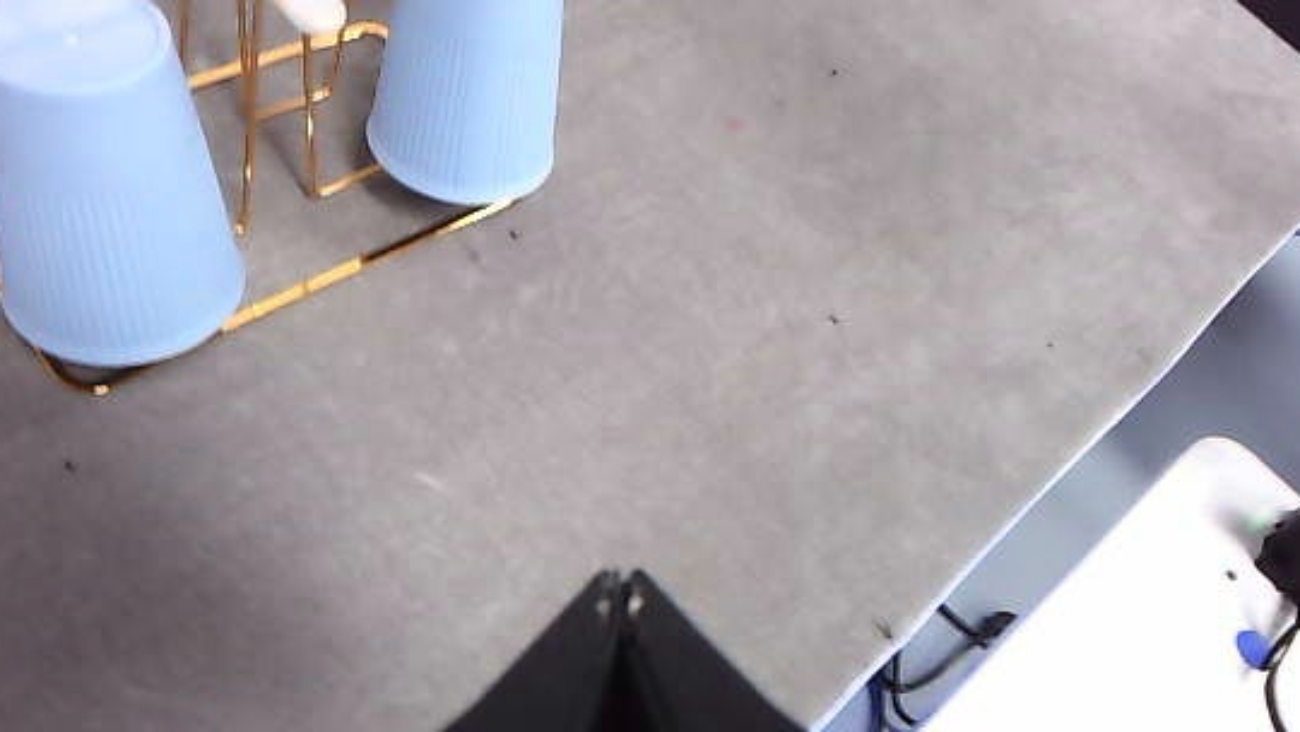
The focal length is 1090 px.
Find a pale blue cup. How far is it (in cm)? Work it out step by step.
Pixel: (461, 126)
Opposite edges: (390, 34), (559, 47)
Apparent span = sqrt((559 - 390)^2 + (47 - 34)^2) = 169 px
True span: about 6.7 cm
Depth = focal length * true span / apparent span = 1090 * 6.7 / 169 = 43.2 cm
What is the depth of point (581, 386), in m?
0.49
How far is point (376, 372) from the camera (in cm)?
46.8
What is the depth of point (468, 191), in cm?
47.3
